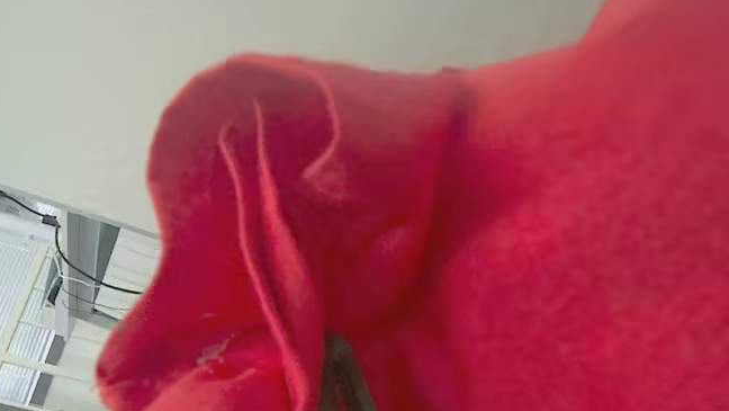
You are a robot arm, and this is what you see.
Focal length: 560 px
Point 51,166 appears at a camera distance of 979 mm.
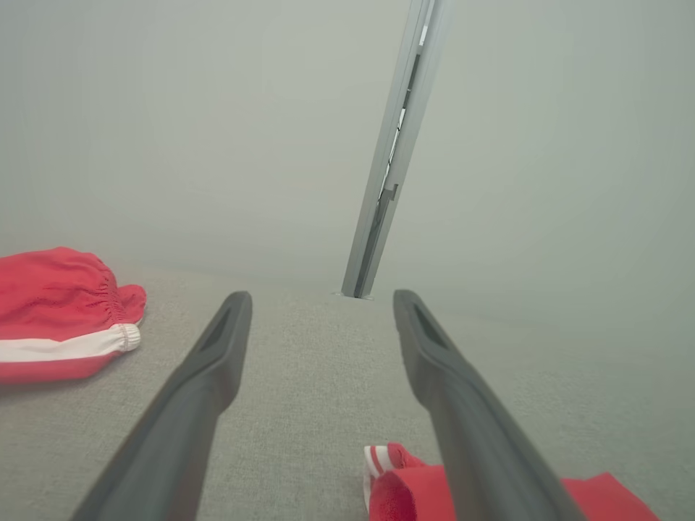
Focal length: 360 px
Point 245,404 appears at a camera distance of 259 mm.
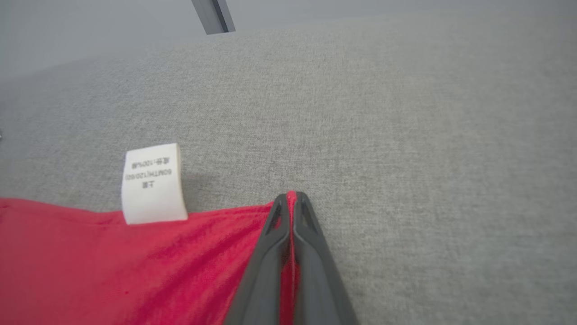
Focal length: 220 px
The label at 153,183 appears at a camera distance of 87 mm.
